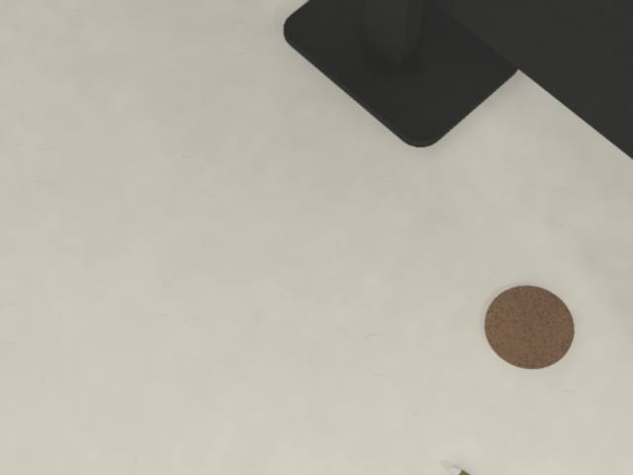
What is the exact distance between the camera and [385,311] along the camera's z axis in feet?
4.155

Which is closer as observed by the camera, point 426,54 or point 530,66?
point 530,66

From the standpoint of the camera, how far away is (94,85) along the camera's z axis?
138.6 cm

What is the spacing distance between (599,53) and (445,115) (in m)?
0.249

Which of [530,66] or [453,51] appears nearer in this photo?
[530,66]

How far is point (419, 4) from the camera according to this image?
129.9 centimetres

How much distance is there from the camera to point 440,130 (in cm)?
134.9

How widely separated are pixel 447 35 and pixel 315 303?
343 mm

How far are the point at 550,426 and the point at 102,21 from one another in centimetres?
64.5

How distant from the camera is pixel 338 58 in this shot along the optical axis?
4.561ft

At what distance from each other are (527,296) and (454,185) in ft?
0.465

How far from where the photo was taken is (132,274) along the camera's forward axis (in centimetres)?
128.4

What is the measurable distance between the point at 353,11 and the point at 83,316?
44.5 centimetres

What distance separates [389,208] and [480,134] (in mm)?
131

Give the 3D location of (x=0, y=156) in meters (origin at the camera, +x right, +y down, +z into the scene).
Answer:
(-0.326, -0.083, 1.346)

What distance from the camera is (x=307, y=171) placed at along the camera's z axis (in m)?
1.338

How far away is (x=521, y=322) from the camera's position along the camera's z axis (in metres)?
1.257

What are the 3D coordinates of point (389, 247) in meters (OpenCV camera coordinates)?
(0.072, 0.010, 1.298)

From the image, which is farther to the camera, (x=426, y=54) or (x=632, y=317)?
(x=426, y=54)

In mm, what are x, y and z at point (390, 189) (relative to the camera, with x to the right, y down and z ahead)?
(75, -49, 1329)

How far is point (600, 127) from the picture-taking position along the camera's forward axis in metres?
1.211
